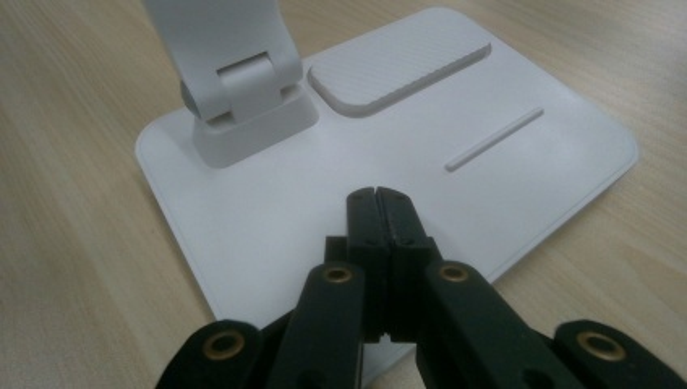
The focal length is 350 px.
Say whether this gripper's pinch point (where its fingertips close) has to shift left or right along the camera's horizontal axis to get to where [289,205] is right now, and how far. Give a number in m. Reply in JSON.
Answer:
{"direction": "left", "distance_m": 0.027}

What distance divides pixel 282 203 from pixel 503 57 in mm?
125

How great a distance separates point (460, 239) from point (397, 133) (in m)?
0.047

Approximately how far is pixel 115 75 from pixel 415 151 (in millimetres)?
160

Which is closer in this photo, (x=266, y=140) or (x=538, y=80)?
(x=266, y=140)

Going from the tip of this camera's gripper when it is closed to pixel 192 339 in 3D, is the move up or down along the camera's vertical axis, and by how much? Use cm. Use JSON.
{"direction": "down", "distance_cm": 1.7}

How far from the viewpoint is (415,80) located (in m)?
0.147

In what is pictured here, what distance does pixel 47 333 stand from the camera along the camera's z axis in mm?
111

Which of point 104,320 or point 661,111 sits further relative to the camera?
point 661,111

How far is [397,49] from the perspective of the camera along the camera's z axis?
158 mm

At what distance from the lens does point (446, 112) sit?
0.144m

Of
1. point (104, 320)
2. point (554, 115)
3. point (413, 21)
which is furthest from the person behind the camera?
point (413, 21)

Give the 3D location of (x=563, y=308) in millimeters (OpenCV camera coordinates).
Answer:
(73, 38, 117)

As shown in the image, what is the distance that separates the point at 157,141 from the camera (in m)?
0.132

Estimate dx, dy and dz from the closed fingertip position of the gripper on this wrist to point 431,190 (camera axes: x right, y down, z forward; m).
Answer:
(0.023, -0.008, 0.012)

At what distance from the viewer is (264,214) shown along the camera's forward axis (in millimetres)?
118

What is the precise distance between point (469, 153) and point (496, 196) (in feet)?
0.065

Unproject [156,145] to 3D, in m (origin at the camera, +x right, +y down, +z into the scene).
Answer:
(-0.070, -0.018, 0.131)

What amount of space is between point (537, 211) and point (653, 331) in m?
0.051

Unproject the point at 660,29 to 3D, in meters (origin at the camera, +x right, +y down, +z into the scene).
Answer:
(0.190, -0.099, 0.210)

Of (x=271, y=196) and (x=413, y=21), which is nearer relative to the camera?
(x=271, y=196)

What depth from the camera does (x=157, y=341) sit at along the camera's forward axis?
0.110 meters

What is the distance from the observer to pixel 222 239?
0.373 ft

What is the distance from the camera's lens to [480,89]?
0.499ft

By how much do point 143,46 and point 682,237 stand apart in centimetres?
26.7

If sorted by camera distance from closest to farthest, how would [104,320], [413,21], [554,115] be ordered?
1. [104,320]
2. [554,115]
3. [413,21]

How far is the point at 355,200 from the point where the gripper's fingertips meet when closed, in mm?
20
